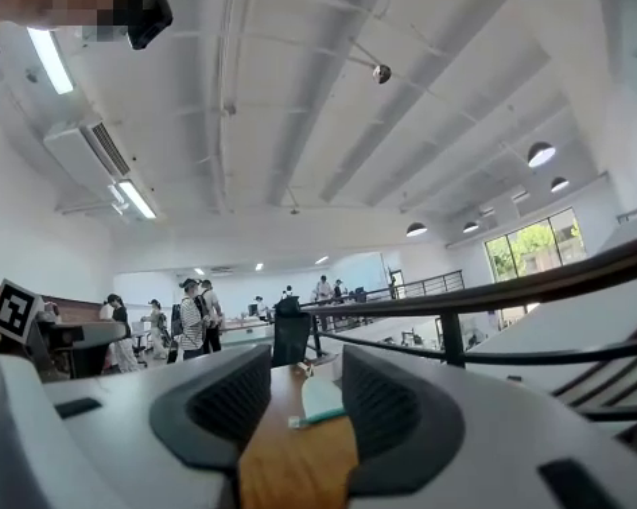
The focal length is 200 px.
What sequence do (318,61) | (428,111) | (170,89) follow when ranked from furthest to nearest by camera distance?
(428,111), (318,61), (170,89)

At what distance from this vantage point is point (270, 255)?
4.455 m

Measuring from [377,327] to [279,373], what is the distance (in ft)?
14.173

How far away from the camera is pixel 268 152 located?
313.7 centimetres

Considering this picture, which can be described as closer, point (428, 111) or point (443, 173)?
point (428, 111)

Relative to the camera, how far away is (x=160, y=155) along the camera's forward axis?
2.343 m

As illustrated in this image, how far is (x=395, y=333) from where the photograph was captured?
483.7 cm

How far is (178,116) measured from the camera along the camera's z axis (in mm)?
1887

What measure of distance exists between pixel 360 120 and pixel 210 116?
2287mm

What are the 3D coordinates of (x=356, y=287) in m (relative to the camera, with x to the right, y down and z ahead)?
(1.049, 0.918, 5.573)

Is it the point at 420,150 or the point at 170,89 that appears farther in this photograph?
the point at 420,150

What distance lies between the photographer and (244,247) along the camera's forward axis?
168.77 inches

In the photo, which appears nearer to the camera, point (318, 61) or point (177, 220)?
point (318, 61)

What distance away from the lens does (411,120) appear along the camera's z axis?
289.8 centimetres

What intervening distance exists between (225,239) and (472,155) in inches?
226.97

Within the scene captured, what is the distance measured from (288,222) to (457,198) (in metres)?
4.815

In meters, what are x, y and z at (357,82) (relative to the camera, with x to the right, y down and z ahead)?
(0.565, -2.311, 2.204)

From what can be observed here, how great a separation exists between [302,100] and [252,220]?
282.9 cm

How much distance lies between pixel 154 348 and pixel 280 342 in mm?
3876

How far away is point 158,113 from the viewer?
1720mm

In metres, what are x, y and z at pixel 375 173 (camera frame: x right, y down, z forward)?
(1.295, -1.828, 4.304)

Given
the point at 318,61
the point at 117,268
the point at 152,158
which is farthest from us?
the point at 117,268

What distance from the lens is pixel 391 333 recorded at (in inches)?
189.07
